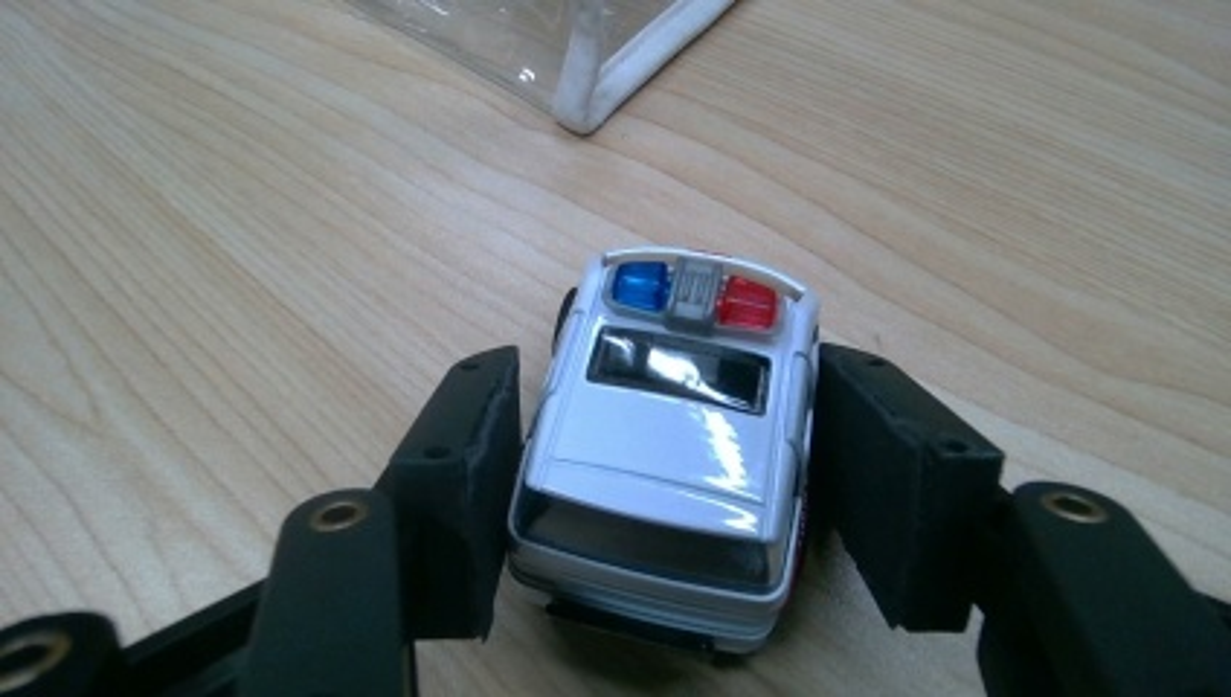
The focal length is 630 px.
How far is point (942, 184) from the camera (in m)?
0.144
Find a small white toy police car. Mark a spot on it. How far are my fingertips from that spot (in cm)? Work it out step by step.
Where the fingertips would meet: pixel (664, 396), depth ≈ 11.2 cm
Small white toy police car: pixel (654, 515), depth ≈ 6.8 cm
Ahead = object depth − fingertip depth = 6.8 − 11.2 = -4.4 cm
Right of the fingertips ≈ -0.5 cm
Down from the fingertips ≈ 1.0 cm
Total distance = √(ahead² + right² + down²) = √((-4.4)² + (-0.5)² + 1.0²) = 4.5 cm
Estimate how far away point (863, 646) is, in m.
0.095
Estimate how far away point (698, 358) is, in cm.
7.9
